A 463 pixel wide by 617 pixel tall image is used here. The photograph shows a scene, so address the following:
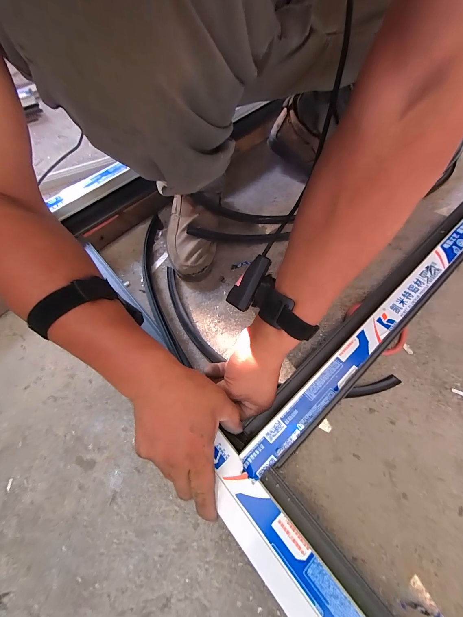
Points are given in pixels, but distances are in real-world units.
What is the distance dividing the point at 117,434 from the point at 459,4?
0.519 meters

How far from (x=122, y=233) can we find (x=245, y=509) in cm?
55.6

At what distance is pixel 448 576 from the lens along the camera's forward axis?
28.2cm

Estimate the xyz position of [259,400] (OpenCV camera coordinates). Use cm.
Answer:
(3.2, 10.5, 27.5)

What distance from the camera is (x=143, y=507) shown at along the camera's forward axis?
327 mm

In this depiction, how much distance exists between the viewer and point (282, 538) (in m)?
0.228

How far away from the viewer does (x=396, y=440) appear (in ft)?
1.144

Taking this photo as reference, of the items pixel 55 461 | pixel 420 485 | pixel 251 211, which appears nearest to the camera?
pixel 420 485

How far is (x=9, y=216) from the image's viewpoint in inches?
7.92

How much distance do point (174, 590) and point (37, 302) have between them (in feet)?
1.207

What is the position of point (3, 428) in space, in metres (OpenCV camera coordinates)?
(-0.364, 0.192, 0.385)

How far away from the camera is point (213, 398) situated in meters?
0.252

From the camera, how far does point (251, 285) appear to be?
28.8 cm

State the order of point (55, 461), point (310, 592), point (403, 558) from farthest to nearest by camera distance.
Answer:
point (55, 461)
point (403, 558)
point (310, 592)

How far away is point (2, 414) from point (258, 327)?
1.466ft

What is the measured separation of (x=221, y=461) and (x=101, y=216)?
50.0cm

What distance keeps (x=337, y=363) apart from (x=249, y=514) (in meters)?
0.186

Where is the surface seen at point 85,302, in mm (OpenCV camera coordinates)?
(-137, -6, 227)

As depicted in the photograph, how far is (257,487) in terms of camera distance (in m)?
0.246

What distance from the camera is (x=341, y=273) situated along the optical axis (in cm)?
21.6

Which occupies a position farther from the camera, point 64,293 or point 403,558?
point 403,558

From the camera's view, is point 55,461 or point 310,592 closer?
point 310,592
